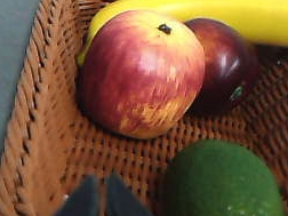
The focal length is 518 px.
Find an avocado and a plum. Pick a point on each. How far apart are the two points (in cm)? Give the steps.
Avocado: at (227, 215), depth ≈ 21.8 cm
Plum: at (227, 64), depth ≈ 33.5 cm
Offset in the image plane ≈ 7.0 cm
Depth offset = 33.5 - 21.8 = 11.7 cm
Total distance = sqrt(offset in the image plane^2 + depth offset^2) = sqrt(7.0^2 + 11.7^2) = 13.6 cm
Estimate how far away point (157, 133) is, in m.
0.310
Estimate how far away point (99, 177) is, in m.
0.285
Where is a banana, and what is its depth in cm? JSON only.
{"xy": [237, 14], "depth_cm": 36.9}
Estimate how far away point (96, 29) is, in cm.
35.1
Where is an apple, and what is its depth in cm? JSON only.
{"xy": [140, 73], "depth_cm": 28.0}
